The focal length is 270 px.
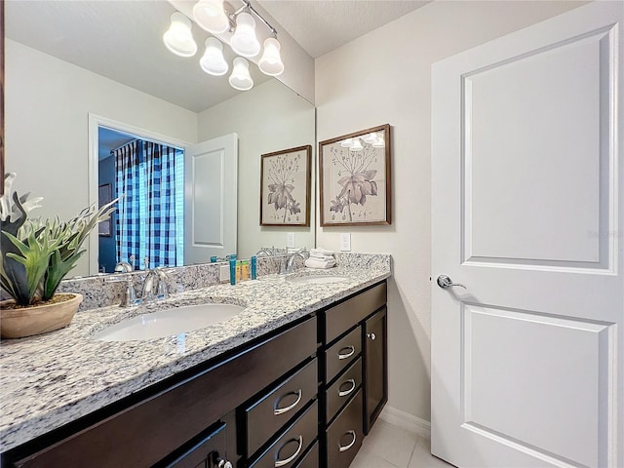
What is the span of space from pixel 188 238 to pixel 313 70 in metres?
1.54

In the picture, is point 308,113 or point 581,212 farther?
point 308,113

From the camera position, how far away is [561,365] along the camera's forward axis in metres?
1.05

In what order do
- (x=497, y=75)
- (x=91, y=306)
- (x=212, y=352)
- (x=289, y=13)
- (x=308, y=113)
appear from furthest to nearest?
(x=308, y=113), (x=289, y=13), (x=497, y=75), (x=91, y=306), (x=212, y=352)

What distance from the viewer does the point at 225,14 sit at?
4.08 feet

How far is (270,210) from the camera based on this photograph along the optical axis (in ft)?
5.59

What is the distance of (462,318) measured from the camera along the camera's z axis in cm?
124

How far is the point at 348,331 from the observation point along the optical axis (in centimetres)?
119

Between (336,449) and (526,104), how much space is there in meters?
1.61

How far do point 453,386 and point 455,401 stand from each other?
0.22ft

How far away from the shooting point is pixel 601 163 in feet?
3.20

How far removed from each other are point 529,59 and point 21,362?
6.02 ft

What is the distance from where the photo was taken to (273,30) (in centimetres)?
146

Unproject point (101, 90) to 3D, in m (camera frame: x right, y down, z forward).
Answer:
(-0.74, -0.50, 0.94)

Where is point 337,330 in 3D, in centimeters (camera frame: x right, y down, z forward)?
(11, 39, 109)

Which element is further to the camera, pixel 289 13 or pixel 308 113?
pixel 308 113

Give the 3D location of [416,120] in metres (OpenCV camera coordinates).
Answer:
(0.60, -0.65, 1.53)

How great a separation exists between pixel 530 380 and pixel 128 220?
5.65 feet

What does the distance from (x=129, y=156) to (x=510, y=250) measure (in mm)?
1583

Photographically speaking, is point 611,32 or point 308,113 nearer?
point 611,32

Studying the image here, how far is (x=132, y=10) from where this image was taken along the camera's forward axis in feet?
3.31

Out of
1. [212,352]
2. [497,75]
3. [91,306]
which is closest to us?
[212,352]

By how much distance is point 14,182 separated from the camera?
0.75 meters
